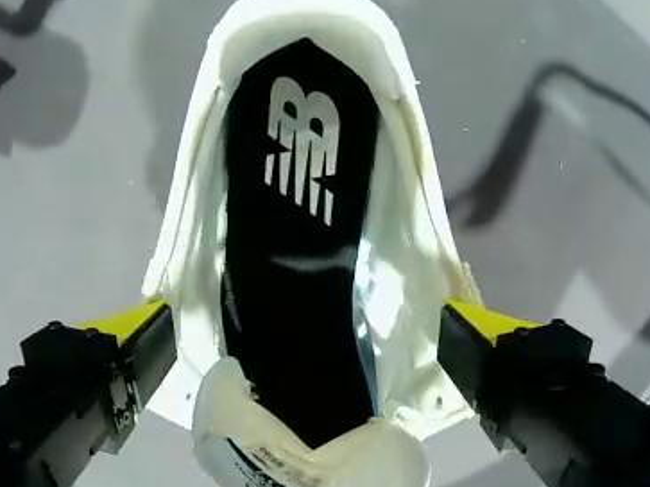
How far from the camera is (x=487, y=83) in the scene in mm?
189

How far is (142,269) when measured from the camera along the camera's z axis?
204mm

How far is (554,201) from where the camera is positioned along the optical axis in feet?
0.693

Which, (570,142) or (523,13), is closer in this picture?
(523,13)

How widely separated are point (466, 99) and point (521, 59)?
49 millimetres

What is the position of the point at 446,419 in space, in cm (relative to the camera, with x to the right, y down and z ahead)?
(4.2, 6.3, 11.7)

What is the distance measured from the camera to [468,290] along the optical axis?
112 mm

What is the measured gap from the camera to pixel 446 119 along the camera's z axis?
0.193 m

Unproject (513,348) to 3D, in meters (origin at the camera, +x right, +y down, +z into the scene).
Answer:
(0.041, 0.025, 0.076)

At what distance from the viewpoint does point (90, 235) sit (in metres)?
0.197

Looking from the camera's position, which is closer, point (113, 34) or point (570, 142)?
point (113, 34)

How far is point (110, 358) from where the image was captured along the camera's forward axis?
71mm

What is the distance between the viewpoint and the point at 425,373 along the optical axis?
12.2cm

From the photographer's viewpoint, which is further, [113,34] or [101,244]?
[101,244]

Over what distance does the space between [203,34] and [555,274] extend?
266mm

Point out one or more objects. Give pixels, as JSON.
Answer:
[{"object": "black insole", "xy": [299, 226]}, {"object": "white tongue", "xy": [310, 475]}]

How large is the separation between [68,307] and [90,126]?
11.9 cm

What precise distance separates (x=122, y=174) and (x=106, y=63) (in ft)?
0.215
